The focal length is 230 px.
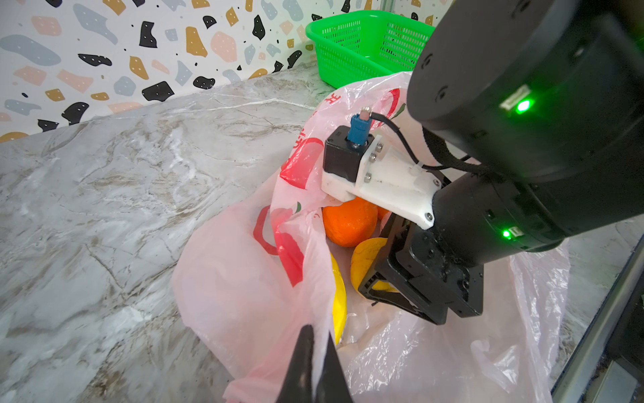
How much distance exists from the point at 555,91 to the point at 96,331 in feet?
1.224

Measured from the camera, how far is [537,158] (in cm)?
8.0

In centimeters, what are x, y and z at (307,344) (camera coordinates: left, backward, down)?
(0.4, -8.1, 4.4)

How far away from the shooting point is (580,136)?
71mm

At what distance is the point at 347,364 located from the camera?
220mm

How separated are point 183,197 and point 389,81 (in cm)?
31.1

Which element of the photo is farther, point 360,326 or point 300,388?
point 360,326

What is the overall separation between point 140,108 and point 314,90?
36.7 centimetres

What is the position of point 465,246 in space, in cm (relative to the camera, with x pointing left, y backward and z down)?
(-9.4, -14.4, 2.0)

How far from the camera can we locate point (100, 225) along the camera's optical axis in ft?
0.998

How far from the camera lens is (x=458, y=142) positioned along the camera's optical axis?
0.287 ft

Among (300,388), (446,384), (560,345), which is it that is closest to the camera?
(300,388)

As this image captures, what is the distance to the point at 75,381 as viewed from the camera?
0.210 m

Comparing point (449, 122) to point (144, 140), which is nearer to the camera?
point (449, 122)

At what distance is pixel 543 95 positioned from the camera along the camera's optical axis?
0.066 m

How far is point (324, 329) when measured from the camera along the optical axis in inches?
3.31

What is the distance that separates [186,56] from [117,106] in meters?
0.174

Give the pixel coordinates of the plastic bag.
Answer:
(243, 279)
